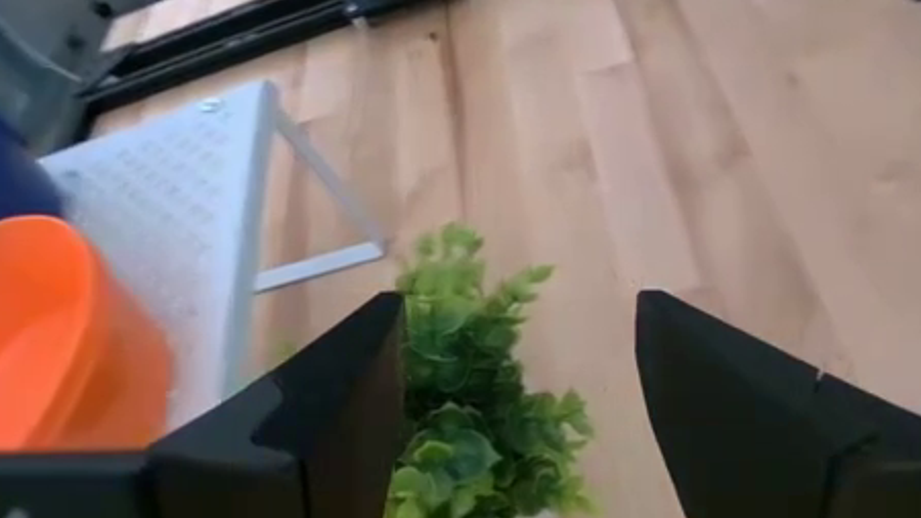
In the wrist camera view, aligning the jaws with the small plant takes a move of 0.2 inches to the left and 3.9 inches down.
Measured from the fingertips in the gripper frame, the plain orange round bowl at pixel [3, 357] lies 7.6 inches to the left, 3.4 inches down and 4.9 inches forward.
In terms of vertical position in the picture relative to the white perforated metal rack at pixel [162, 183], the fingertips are further down.
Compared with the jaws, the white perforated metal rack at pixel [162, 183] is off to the left.
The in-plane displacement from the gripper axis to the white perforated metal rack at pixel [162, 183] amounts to 6.2 inches to the left and 1.6 inches down.
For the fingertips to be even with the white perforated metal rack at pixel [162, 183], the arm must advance 8.1 inches.
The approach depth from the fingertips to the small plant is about 3.1 inches.
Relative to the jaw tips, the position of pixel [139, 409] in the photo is lower.
